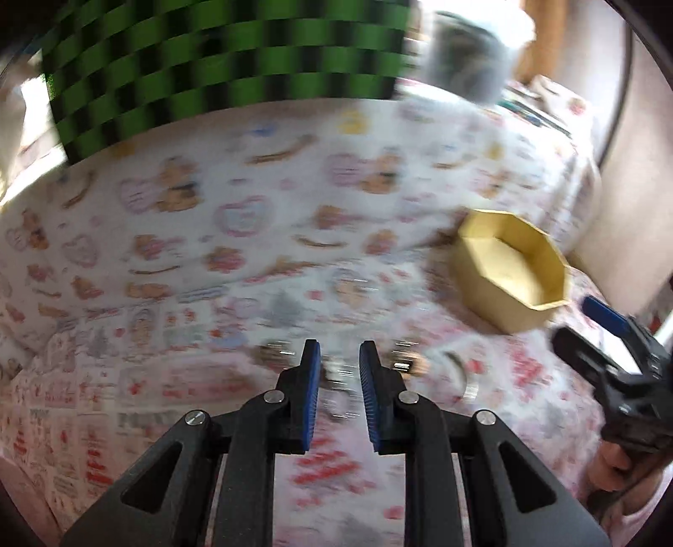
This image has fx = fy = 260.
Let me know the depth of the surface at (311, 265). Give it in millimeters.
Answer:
The depth is 218 mm.
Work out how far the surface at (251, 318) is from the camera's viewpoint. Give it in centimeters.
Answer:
18.1 cm, roughly.
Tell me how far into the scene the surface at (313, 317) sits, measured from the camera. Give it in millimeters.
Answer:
Depth: 187 mm.
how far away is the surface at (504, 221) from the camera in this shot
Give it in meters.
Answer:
Looks like 0.236 m.
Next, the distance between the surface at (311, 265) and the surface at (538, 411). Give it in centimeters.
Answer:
My estimate is 23.0 cm.
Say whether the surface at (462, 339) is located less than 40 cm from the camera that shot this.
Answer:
yes
